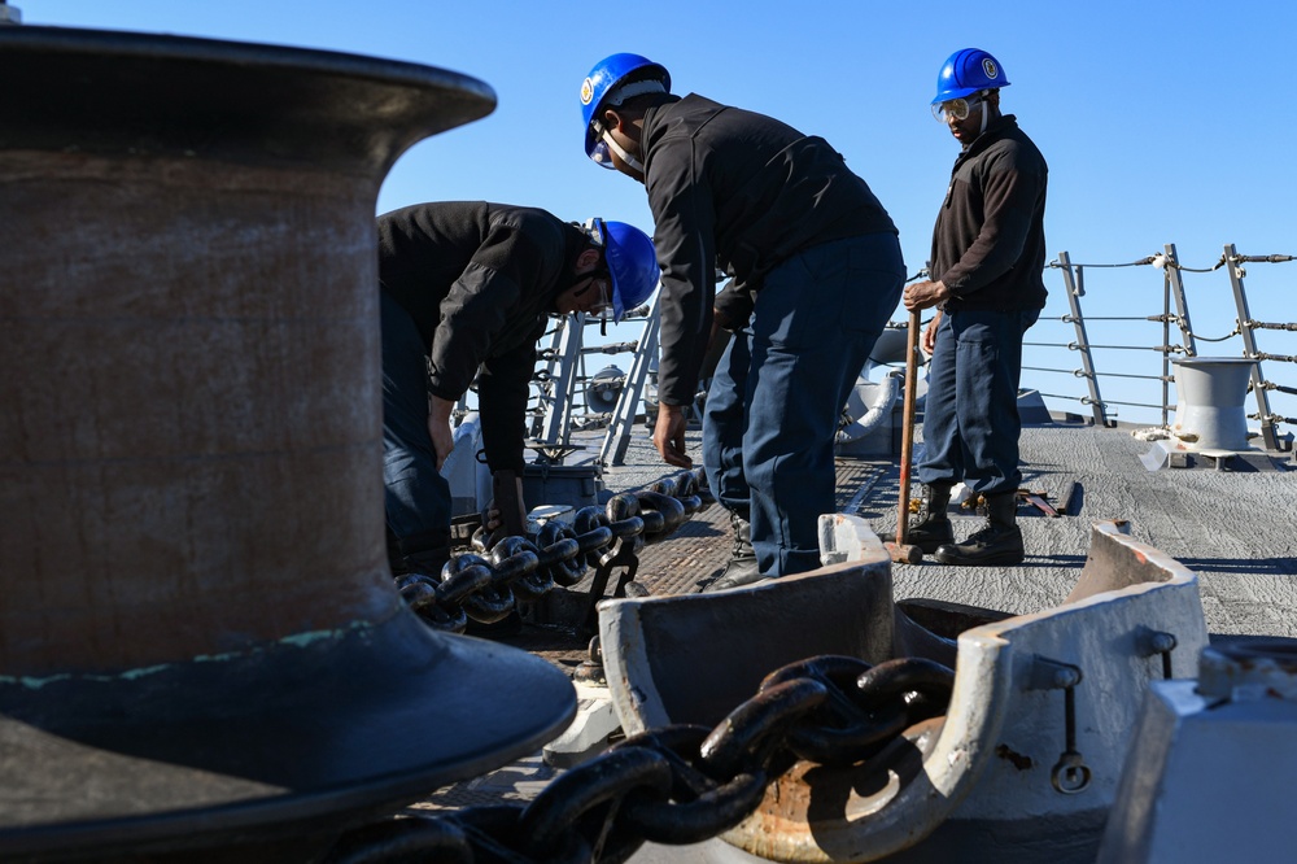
What is the depth value of the anchor chain at pixel x=553, y=554 (m)? Answer in JSON. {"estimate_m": 4.81}
